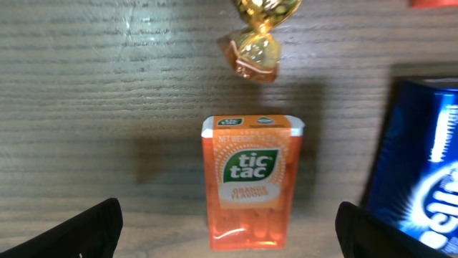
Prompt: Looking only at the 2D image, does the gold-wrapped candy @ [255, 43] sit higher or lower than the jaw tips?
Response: higher

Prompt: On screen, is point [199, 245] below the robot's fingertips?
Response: yes

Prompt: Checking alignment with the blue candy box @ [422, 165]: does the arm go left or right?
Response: right

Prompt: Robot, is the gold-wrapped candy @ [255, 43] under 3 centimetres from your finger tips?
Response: no

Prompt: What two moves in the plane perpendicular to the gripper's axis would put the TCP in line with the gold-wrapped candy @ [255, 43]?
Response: right by 1.0 centimetres; up by 6.6 centimetres

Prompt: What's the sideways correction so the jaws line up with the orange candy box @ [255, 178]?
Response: right by 1 centimetre

